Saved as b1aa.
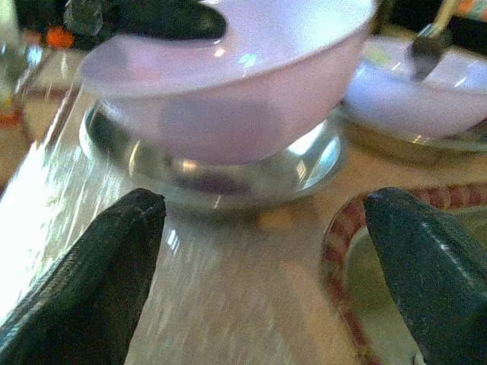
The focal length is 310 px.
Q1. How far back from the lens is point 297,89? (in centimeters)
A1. 11.3

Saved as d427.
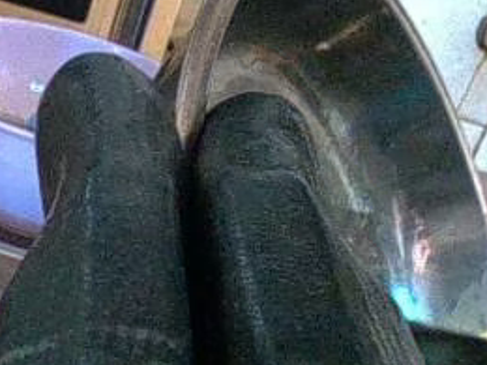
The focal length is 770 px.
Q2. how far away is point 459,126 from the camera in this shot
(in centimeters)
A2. 22.7

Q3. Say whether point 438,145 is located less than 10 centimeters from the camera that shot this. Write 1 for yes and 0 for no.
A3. 0

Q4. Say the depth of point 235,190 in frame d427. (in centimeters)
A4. 7.6

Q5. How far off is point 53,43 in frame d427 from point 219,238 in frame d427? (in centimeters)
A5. 31.7

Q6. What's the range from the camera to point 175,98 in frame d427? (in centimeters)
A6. 10.2

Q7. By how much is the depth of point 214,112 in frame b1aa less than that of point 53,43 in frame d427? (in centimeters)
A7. 25.5

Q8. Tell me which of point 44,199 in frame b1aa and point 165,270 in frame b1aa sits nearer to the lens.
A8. point 165,270 in frame b1aa

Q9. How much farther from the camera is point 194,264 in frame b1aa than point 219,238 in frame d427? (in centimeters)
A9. 7.0

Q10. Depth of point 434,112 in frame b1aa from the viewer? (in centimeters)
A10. 22.1

